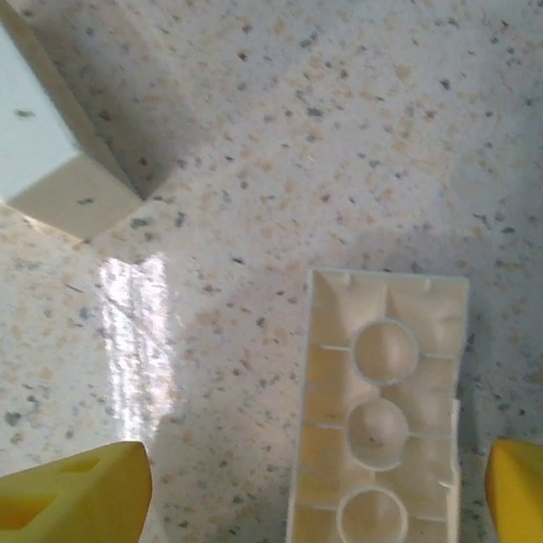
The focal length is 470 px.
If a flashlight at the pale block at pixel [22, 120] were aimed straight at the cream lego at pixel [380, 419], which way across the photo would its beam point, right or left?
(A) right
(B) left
A
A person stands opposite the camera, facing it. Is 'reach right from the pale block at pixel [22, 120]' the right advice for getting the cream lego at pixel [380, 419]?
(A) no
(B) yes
A
